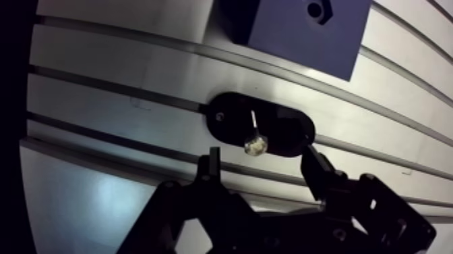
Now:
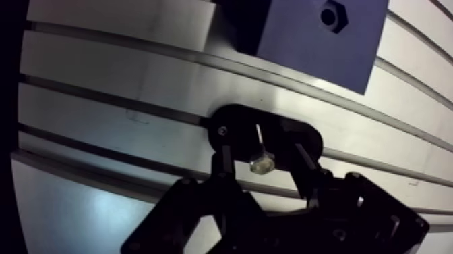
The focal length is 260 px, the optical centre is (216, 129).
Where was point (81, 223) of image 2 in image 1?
[86, 207]
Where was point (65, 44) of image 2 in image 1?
[73, 36]
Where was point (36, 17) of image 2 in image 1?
[45, 12]
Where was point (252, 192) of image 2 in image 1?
[248, 177]
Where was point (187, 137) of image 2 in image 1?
[187, 123]
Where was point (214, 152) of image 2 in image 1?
[211, 137]
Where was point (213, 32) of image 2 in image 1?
[210, 26]
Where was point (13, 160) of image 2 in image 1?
[22, 146]
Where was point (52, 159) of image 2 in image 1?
[58, 145]
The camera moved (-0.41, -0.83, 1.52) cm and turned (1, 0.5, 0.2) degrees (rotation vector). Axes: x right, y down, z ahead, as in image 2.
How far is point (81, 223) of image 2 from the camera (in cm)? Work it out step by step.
In image 1: (86, 207)
Lens distortion: too large to triangulate
Depth ≈ 22.7 cm
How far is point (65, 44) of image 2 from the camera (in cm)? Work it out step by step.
In image 1: (73, 36)
Lens distortion: too large to triangulate
Depth ≈ 18.5 cm
